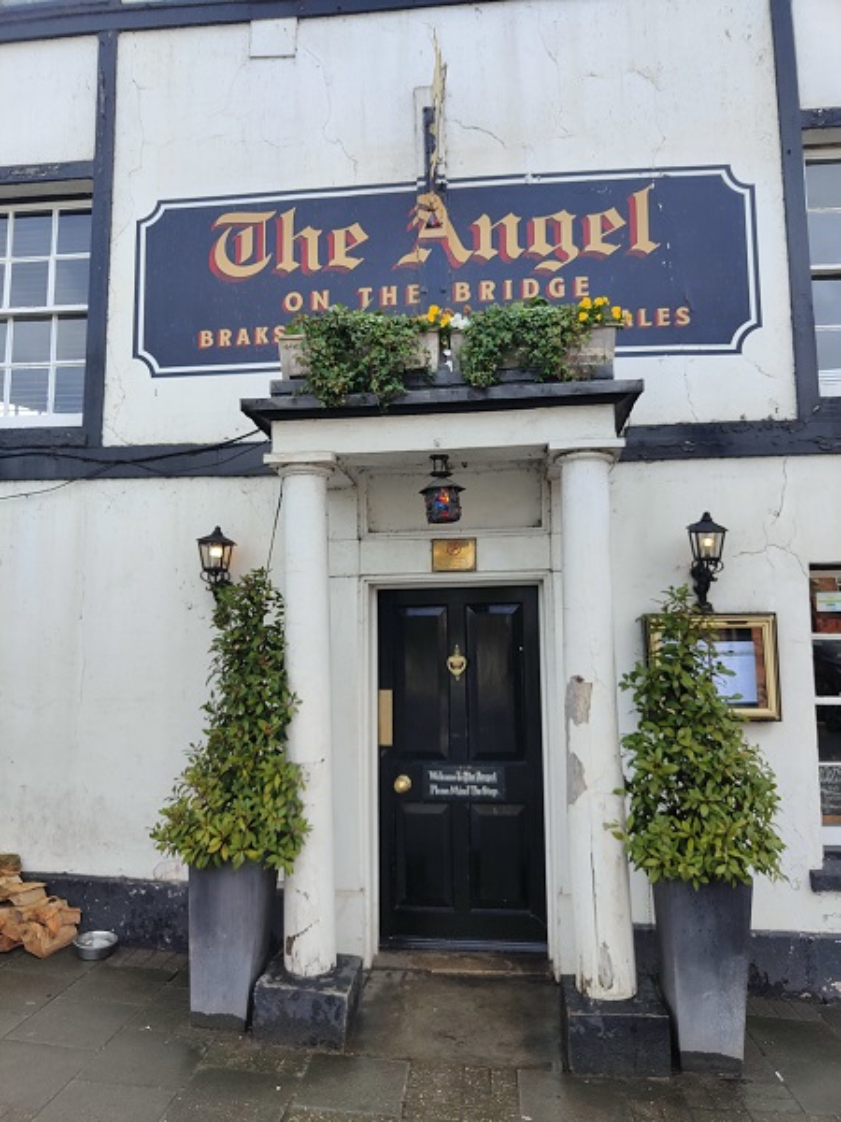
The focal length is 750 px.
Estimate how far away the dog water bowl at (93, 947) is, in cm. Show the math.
Edges: (73, 944), (117, 944)
True size: about 28.7 cm
Size in the image = 117 - 73 = 44 px
Depth = focal length * true size / size in the image = 750 * 28.7 / 44 = 489.2 cm
